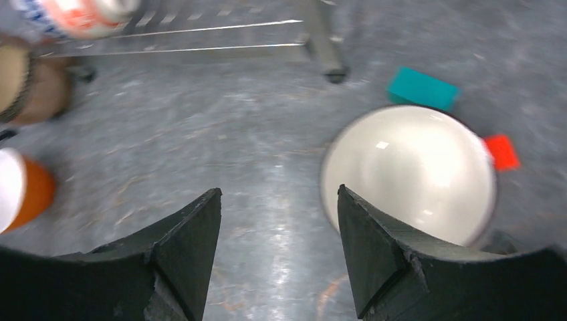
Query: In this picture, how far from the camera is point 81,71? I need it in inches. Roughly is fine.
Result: 17 in
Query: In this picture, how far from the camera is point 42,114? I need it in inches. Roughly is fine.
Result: 16 in
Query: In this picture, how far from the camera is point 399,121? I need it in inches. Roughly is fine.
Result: 8 in
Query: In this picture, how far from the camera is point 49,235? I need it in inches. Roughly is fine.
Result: 17 in
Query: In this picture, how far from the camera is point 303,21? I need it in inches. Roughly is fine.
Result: 8 in
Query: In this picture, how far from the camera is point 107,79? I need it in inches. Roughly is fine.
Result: 17 in
